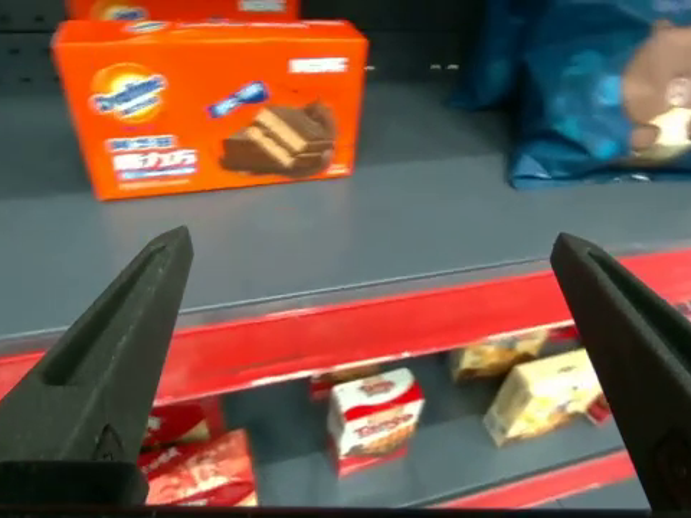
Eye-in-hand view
**Estimate the distance from the camera to the blue bag @ 618,87. (Unit: mm) Leave out the unit.**
350

**is the camera less than 700 millimetres away from point 328,359
Return a boolean.**
true

**Compute the depth of point 170,41 in camera coordinates. (Unit: mm) Leave out the unit.**
270

**I'm wondering how far the blue bag @ 618,87 is from point 35,167. (Unit: mm) Leave out the unit.**
431

**Range to point 35,167 in mm? Leave out the unit.**
344

**Distance from camera: which is greater, point 20,356 or point 462,300?**
point 462,300

